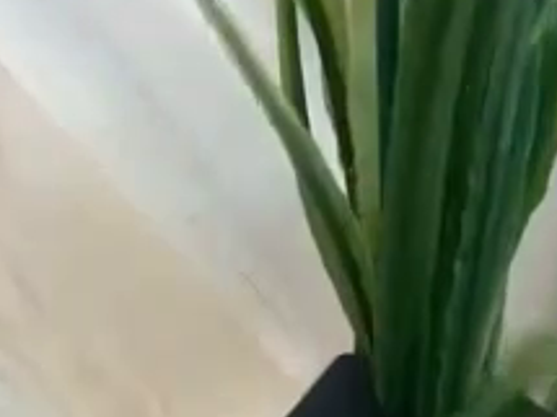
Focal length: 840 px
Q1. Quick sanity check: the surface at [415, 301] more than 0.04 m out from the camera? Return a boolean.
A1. True

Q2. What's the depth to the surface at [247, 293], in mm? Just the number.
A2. 194

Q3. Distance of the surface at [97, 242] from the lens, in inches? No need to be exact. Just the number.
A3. 8

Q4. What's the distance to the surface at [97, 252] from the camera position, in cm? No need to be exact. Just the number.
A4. 20

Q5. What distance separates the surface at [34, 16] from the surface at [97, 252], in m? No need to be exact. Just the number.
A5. 0.06

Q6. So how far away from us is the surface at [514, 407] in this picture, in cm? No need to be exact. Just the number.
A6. 9

